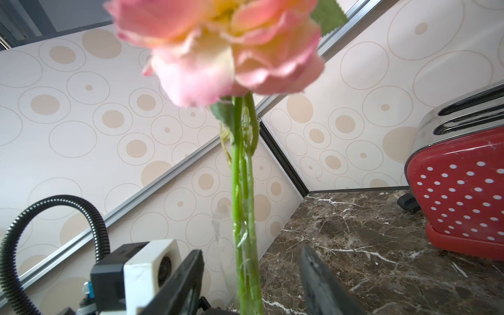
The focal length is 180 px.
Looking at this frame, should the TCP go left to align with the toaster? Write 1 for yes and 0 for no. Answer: 0
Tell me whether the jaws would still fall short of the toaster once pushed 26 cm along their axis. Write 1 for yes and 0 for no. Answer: 0
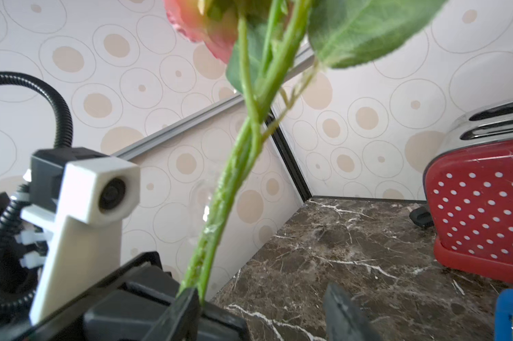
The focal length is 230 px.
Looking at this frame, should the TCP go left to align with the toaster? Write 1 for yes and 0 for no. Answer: 0
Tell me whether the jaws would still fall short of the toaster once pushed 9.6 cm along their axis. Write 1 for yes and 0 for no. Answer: 1
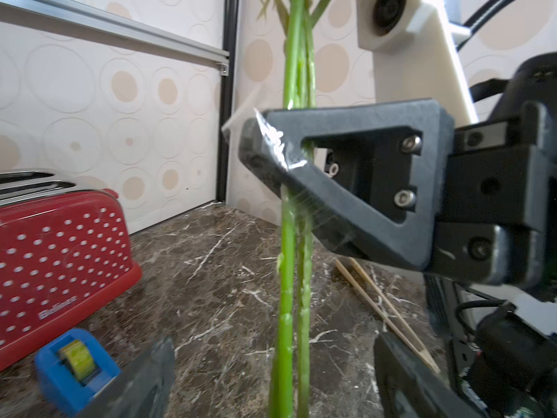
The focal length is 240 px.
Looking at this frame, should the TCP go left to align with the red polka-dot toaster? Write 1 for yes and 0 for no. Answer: 1
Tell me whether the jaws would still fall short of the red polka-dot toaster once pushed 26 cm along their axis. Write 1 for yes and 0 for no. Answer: 0
